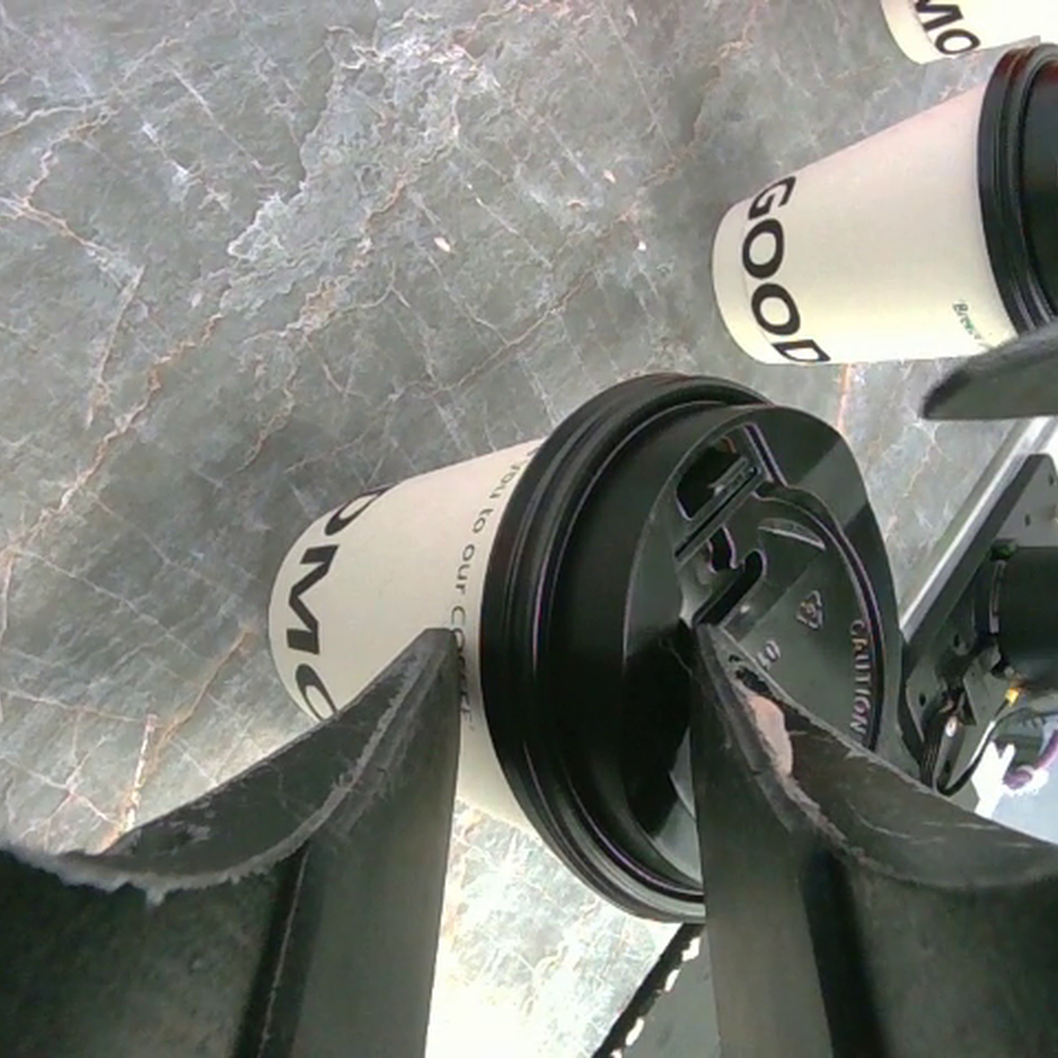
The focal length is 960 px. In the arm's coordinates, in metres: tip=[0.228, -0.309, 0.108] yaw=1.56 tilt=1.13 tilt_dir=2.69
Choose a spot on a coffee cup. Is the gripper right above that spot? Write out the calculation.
Coffee cup: at (955, 230)
Where the gripper would land: (571, 650)
Error right in the picture ≈ 0.145 m
Error up in the picture ≈ 0.107 m
Picture right, in the arm's axes = (cos(yaw), sin(yaw)) = (cos(1.56), sin(1.56)) = (0.011, 1.000)
Picture up, in the arm's axes = (-sin(yaw), cos(yaw)) = (-1.000, 0.011)
Move = error right × picture right + error up × picture up = 0.145 × (0.011, 1.000) + 0.107 × (-1.000, 0.011) = (-0.105, 0.146) m
Target = tip + move = (0.228, -0.309) + (-0.105, 0.146) = (0.123, -0.163) m
Distance to move = √((-0.105)² + 0.146²) = 0.180 m
Lined up (within 0.02 m)? 0.180 ≥ 0.02, so no
